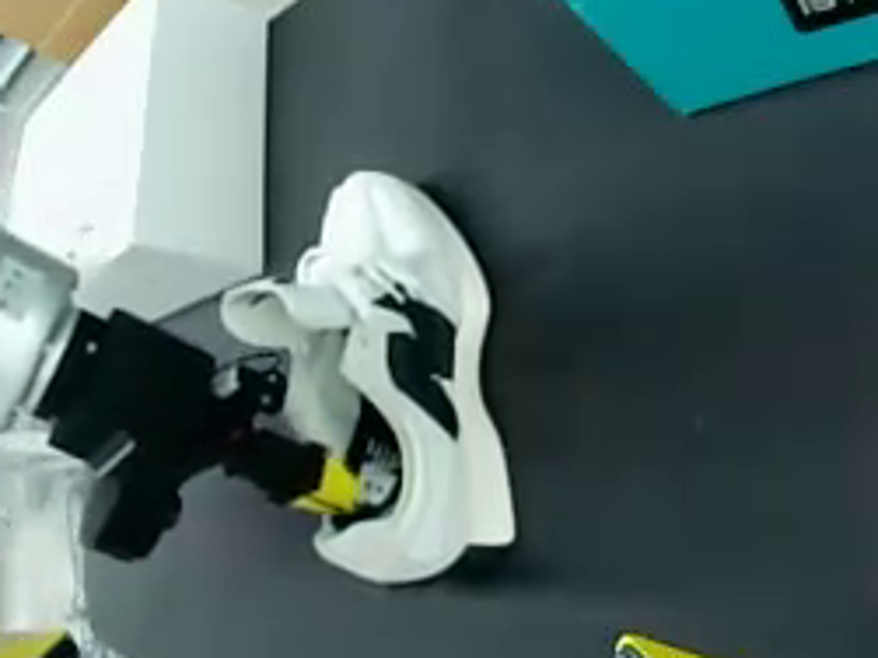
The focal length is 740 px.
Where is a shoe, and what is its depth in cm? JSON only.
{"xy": [383, 316], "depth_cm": 45.0}
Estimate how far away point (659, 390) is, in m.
0.400
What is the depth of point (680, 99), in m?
0.380
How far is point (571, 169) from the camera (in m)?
0.455
